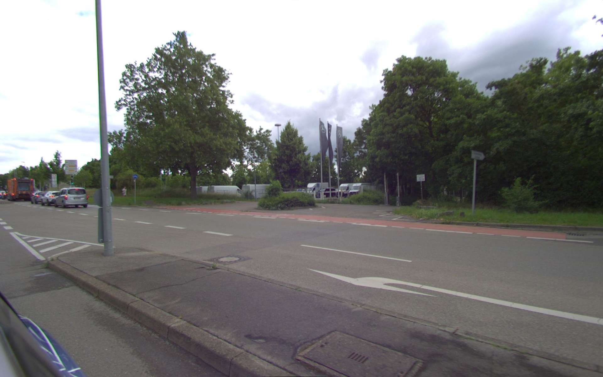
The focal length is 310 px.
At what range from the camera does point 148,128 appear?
3243cm

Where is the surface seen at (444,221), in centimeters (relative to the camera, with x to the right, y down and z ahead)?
(650, 144, 1380)

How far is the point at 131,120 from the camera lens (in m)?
31.9

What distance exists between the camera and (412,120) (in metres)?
23.0

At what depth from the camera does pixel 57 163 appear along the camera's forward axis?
50.5 m

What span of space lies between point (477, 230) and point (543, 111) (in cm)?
1434

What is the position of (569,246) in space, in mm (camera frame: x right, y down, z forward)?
(6951, 1464, 7997)

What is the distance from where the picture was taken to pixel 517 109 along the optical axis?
20257mm

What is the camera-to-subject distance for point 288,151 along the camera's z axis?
43413 millimetres

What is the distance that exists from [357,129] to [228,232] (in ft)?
121

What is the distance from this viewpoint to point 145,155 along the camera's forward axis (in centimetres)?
3028

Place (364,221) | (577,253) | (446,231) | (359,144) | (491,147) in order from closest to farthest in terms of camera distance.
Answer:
(577,253), (446,231), (364,221), (491,147), (359,144)

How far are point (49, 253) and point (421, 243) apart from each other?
32.7 feet

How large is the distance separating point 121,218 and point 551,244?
68.2ft

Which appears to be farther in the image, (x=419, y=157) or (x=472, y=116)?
(x=419, y=157)

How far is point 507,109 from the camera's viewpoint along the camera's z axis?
20329 millimetres

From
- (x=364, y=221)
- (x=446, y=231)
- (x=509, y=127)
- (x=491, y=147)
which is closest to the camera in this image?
(x=446, y=231)

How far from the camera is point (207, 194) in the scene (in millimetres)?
48138

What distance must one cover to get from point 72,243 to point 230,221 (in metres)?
7.22

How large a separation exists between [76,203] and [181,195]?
58.8 ft

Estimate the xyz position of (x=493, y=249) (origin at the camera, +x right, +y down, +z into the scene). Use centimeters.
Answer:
(490, 150, 780)

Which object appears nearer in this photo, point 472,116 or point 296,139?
point 472,116

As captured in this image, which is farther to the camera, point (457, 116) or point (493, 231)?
point (457, 116)
